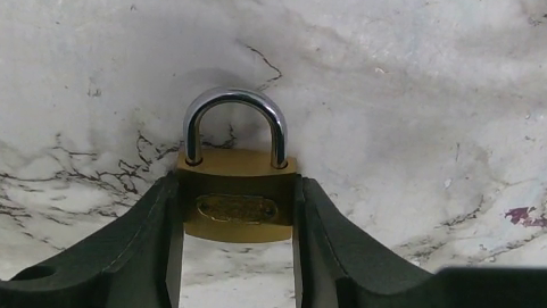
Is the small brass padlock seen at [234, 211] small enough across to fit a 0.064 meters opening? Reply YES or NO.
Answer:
YES
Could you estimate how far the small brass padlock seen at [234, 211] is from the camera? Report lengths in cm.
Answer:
14 centimeters
